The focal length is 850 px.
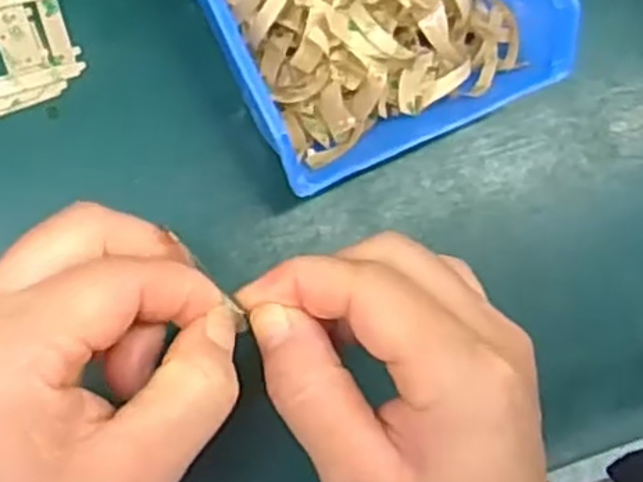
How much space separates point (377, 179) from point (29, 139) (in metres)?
0.143

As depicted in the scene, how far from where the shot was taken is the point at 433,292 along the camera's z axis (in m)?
0.232

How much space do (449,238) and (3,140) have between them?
187mm

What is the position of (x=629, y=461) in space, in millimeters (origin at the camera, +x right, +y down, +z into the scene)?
(91, 65, 250)

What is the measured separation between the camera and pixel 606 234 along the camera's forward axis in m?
0.373

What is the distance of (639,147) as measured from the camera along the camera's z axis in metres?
0.381

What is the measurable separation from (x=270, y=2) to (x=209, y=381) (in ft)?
0.502

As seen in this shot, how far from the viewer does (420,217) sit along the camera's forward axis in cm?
36.3

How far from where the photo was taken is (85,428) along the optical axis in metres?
0.206

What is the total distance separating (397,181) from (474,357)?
6.37 inches

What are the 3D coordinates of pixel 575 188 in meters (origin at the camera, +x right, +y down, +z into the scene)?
(0.111, -0.023, 0.373)

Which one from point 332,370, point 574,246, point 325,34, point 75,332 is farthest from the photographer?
point 574,246

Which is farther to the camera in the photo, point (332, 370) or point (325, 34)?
point (325, 34)

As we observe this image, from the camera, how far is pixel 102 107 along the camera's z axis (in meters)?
0.343

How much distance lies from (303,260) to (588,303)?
18.6 centimetres

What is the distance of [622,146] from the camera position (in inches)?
14.94

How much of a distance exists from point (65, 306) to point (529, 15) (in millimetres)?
218

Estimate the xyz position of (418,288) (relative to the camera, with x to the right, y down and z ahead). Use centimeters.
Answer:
(2.7, 1.3, 23.3)

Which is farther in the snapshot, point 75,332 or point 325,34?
point 325,34

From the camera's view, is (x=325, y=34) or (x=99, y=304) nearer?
(x=99, y=304)

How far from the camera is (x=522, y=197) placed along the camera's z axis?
37.0 cm

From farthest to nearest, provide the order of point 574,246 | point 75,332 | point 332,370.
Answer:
point 574,246 → point 332,370 → point 75,332

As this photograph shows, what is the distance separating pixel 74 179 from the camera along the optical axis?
1.125 feet
